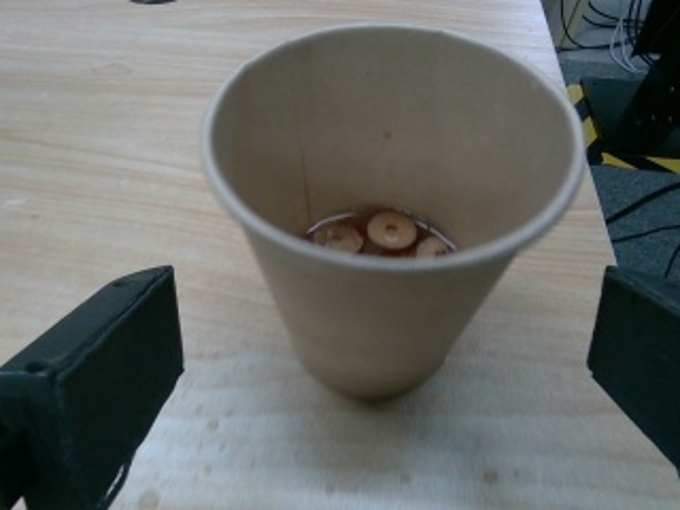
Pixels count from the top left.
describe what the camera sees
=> A beige cup holding some dark liquid with pale ring-shaped pieces in it stands on a light wood-look table between two dark gripper jaws, with cables on the floor behind.
I need to know: is the spot at pixel (58,39) nearer the camera than the spot at pixel (30,330) is? Return a boolean.
=> False
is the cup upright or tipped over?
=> Upright
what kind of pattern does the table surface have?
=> Light wood grain
What's the distance from my viewpoint to the spot at pixel (277,185)?
=> 13.0 cm.
Checking: how far is the cup seen at (396,213) from my camera right now?
=> 15.2 cm.
